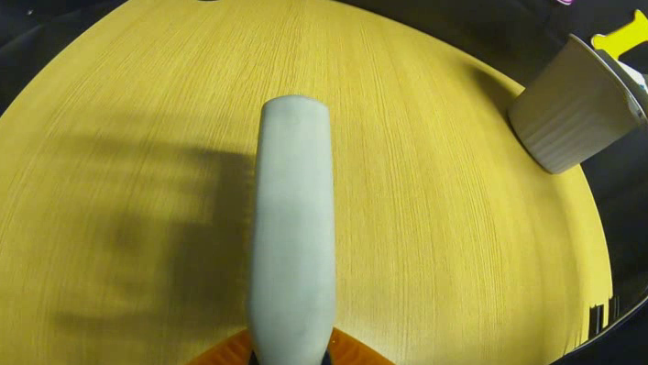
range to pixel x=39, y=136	0.19m.
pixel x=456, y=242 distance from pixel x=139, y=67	0.44m.
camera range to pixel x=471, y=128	0.43m.
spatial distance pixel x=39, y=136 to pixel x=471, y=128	0.59m.
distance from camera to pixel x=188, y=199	0.23m.
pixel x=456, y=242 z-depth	0.30m.
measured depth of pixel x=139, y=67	0.28m.
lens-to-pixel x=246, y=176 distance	0.25m.
